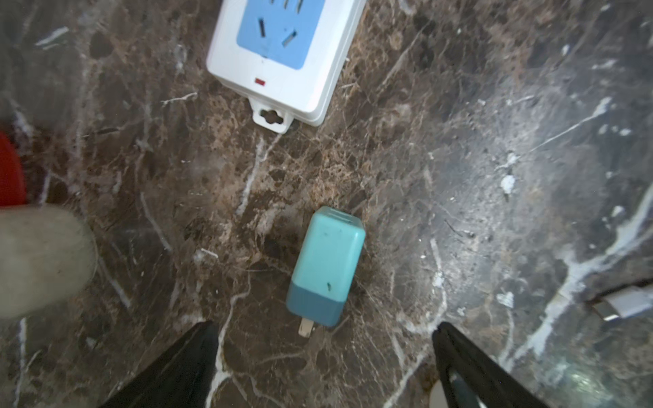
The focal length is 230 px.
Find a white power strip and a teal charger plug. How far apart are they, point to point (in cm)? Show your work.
White power strip: pixel (280, 43), depth: about 10.4 cm
Teal charger plug: pixel (332, 247), depth: about 10.1 cm
Gap in the image plane: about 8.9 cm
Depth gap = 10.4 - 10.1 = 0.3 cm
Total distance = sqrt(gap in the image plane^2 + depth gap^2) = sqrt(8.9^2 + 0.3^2) = 8.9 cm
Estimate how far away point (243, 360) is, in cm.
15.8
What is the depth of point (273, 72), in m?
0.106
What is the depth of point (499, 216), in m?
0.130
